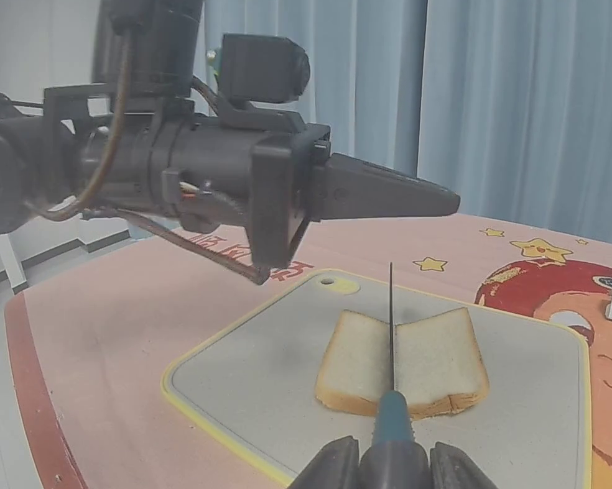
Query: what's the real distance pixel (474, 422) to pixel (357, 102)
Result: 113.8 cm.
Query: Of pixel (377, 261) and pixel (323, 81), which sits deeper in the scene?
Result: Pixel (323, 81).
Query: Looking at this photo, what's the depth of pixel (474, 422)?
Result: 13.7 cm.
Query: Tell me the distance between the camera and pixel (525, 332).
Result: 19.7 cm.
Query: What's the distance between pixel (525, 332) and pixel (323, 81)?
Result: 123.2 cm.
Query: What is the depth value of pixel (357, 102)?
Result: 110.0 cm.
